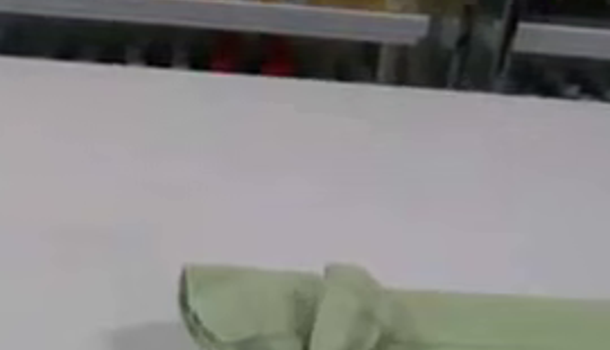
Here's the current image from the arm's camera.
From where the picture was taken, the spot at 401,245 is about 333 mm away.
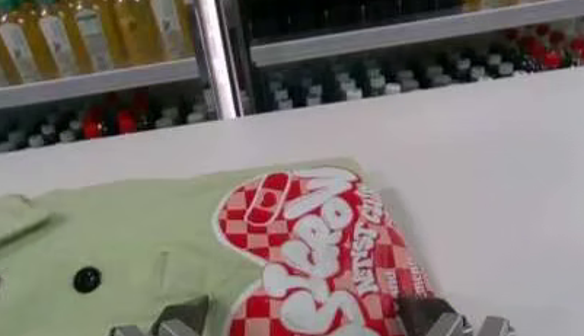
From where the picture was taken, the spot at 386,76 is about 1145 mm away.
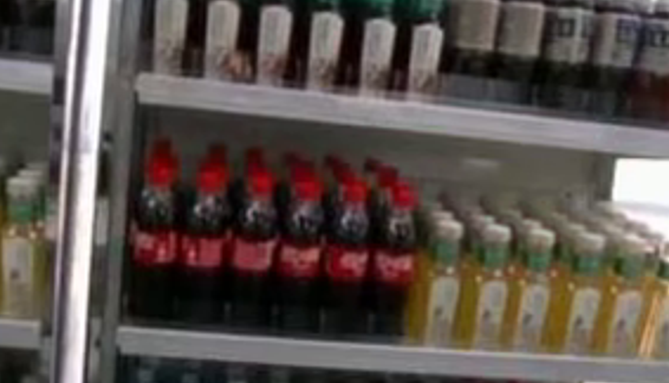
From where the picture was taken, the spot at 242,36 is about 1145 mm away.
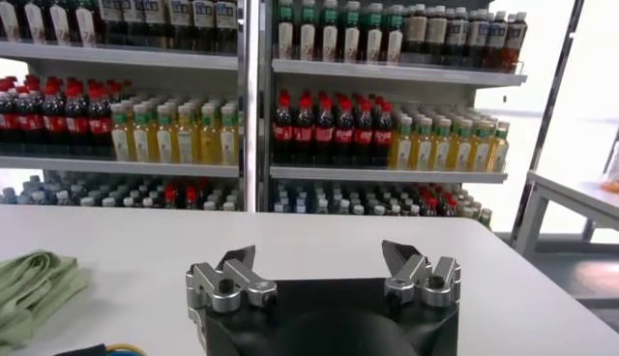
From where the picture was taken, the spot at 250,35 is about 893 mm away.
